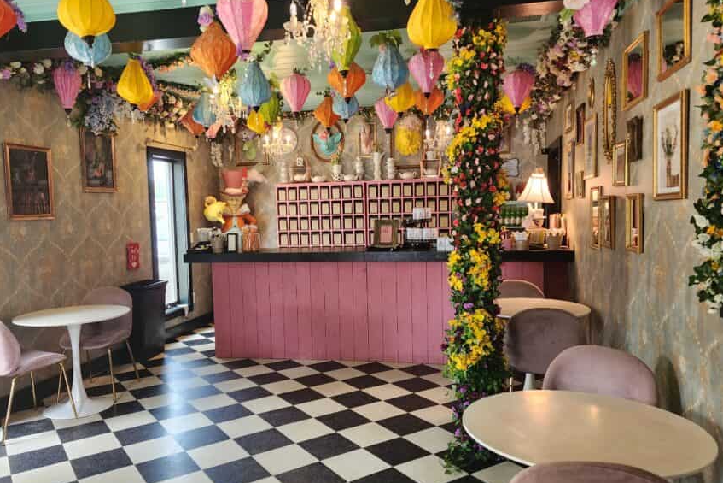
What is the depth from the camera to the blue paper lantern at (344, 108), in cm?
521.1
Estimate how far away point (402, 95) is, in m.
4.69
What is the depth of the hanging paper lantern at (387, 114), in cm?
540.2
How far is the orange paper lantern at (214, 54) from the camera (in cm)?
302.9
